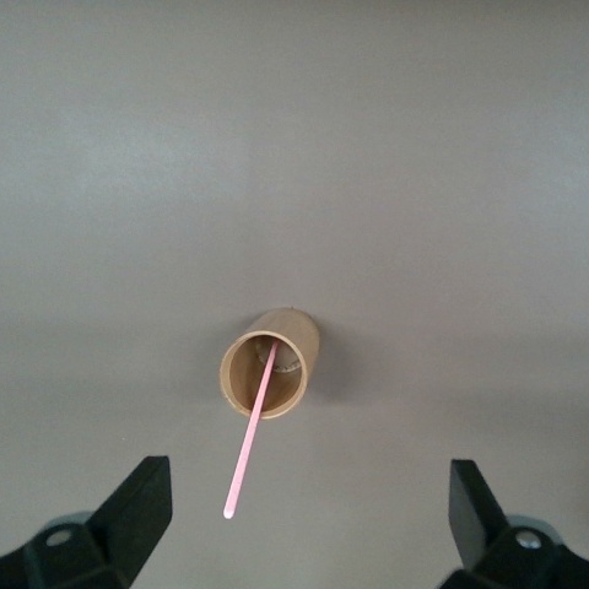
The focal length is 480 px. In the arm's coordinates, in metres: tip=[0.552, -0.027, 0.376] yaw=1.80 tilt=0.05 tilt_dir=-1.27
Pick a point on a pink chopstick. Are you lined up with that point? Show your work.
Pink chopstick: at (230, 508)
Going straight down, the gripper lands at: (349, 309)
Gap right in the picture ≈ -0.081 m
Gap up in the picture ≈ -0.116 m
Picture right, in the arm's axes = (cos(yaw), sin(yaw)) = (cos(1.80), sin(1.80)) = (-0.227, 0.974)
Picture up, in the arm's axes = (-sin(yaw), cos(yaw)) = (-0.974, -0.227)
Move = gap right · picture right + gap up · picture up = -0.081 · (-0.227, 0.974) + (-0.116) · (-0.974, -0.227) = (0.131, -0.053) m
Target = tip + move = (0.552, -0.027) + (0.131, -0.053) = (0.683, -0.080) m
Length of the move = √(0.131² + (-0.053)²) = 0.141 m
Lined up (within 0.02 m)? 0.141 ≥ 0.02, so no
